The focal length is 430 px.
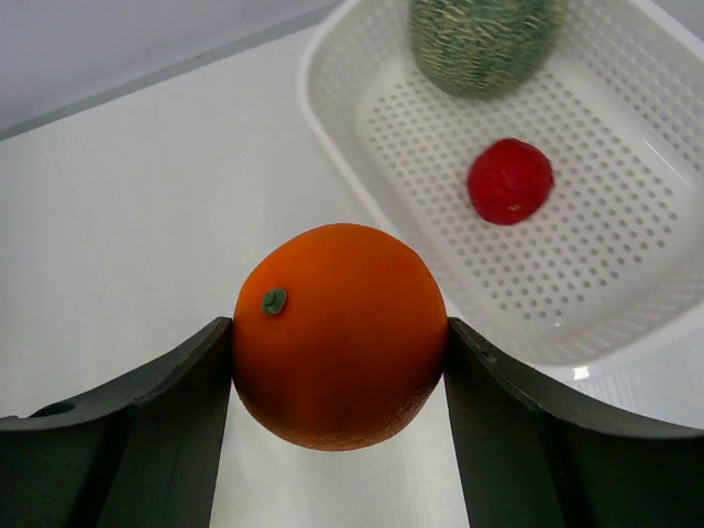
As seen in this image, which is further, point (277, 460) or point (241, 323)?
point (277, 460)

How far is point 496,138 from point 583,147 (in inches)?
2.89

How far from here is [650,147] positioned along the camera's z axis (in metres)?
0.35

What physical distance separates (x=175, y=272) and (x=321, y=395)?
16.01 inches

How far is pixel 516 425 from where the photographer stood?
0.09 meters

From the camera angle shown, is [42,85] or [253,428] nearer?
[253,428]

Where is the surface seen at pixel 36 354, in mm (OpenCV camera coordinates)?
(-381, 105, 515)

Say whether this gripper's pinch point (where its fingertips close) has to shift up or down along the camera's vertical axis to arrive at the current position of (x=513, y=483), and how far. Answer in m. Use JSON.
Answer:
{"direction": "down", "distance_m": 0.023}

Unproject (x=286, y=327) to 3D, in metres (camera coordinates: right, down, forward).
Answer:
(-0.018, 0.017, 0.120)

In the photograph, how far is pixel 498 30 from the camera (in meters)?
0.30

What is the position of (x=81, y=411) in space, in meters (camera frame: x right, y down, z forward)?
(-0.045, 0.024, 0.071)

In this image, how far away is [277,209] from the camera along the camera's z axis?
0.45 m

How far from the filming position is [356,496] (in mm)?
377

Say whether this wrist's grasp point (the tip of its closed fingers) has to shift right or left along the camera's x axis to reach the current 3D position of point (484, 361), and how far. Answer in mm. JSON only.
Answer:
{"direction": "right", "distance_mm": 36}

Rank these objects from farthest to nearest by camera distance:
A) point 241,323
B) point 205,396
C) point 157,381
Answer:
point 241,323
point 205,396
point 157,381

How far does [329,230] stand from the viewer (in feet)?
0.45

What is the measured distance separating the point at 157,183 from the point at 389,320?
0.47 m

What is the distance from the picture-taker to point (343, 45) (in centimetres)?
38.7

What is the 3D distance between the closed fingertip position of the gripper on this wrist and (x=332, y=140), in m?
0.24

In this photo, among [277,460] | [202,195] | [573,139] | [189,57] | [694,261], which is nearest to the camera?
[694,261]

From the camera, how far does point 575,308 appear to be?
13.78 inches

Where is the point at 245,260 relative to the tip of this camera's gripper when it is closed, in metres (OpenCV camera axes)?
(-0.107, -0.028, 0.303)

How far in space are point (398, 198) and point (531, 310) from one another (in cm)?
15.5

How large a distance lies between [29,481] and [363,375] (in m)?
0.08

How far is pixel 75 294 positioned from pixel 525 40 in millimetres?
539

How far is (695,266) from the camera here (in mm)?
310

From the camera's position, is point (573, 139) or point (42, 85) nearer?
point (573, 139)
